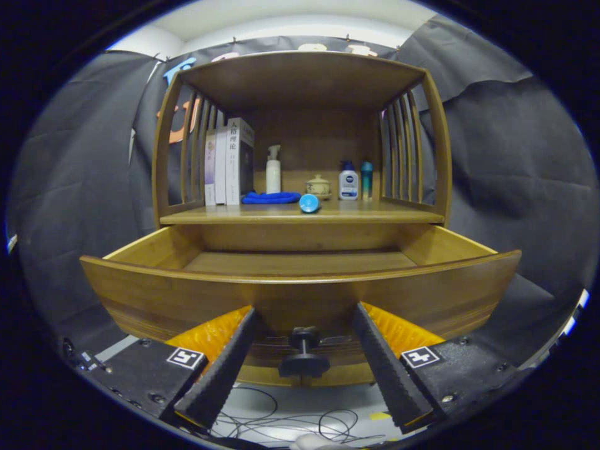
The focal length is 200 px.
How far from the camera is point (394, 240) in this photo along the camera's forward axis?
1.451 ft

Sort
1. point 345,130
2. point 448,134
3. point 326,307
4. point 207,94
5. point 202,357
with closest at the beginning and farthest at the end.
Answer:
point 202,357
point 326,307
point 448,134
point 207,94
point 345,130

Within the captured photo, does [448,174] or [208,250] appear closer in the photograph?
[448,174]

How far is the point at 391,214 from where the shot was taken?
0.33m

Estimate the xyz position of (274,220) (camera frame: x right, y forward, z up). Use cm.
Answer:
(-4.1, 31.4, 0.8)

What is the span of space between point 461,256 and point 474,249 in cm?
3.1

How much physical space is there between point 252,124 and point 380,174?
0.47m

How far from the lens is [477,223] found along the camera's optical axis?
1.809 ft

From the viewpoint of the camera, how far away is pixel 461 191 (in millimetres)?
634

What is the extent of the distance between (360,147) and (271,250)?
473mm

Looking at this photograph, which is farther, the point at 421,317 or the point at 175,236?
the point at 175,236

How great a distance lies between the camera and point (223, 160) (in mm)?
470

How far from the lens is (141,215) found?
896 millimetres

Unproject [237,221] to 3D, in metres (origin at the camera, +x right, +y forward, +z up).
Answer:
(-0.101, 0.314, 0.007)

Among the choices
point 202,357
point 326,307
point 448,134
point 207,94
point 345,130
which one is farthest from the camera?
point 345,130

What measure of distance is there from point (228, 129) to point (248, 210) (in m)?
0.28

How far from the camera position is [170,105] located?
0.894 feet

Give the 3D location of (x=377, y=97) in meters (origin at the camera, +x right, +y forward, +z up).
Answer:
(0.218, 0.433, 0.428)

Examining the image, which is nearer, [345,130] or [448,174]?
[448,174]

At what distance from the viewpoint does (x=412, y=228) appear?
1.266ft

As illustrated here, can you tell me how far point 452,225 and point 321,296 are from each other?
87.3 cm

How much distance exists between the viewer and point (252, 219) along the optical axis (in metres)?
0.31

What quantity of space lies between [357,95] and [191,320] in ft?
2.16
